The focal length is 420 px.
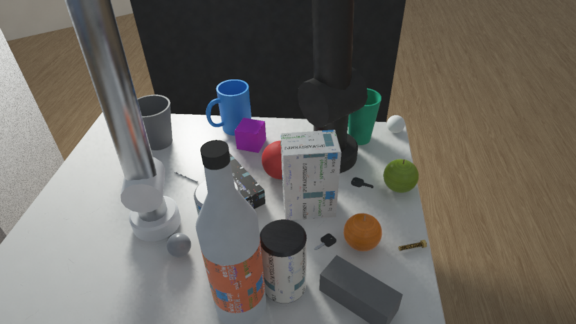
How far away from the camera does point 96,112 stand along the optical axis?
8.725ft

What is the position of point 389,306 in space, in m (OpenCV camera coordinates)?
(0.141, 0.200, 0.576)

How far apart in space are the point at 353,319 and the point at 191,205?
364 mm

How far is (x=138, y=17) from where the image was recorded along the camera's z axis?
1.208 metres

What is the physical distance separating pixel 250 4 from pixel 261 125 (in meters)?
0.440

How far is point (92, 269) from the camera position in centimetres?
68.4

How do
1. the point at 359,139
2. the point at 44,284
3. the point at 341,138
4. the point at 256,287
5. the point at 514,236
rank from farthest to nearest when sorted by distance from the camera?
the point at 514,236
the point at 359,139
the point at 341,138
the point at 44,284
the point at 256,287

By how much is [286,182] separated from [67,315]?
38.6 cm

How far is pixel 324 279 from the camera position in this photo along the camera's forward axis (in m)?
0.619

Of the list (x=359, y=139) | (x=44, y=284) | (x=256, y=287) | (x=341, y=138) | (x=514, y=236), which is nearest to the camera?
(x=256, y=287)

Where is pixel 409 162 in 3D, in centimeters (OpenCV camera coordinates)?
(22.7, 0.1, 78.2)

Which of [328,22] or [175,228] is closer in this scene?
[328,22]

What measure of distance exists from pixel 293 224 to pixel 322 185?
13.6 cm

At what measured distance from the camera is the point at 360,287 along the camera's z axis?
23.67 inches

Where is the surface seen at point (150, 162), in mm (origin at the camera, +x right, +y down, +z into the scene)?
(-215, 2, 650)

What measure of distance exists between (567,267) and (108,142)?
1.797m

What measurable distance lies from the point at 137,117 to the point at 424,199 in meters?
1.690

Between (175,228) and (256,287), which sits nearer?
(256,287)

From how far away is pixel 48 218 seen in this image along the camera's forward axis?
77.1 centimetres

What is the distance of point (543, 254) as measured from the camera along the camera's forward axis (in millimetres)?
1762

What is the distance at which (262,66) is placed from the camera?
127.2 centimetres

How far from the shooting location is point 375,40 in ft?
3.886
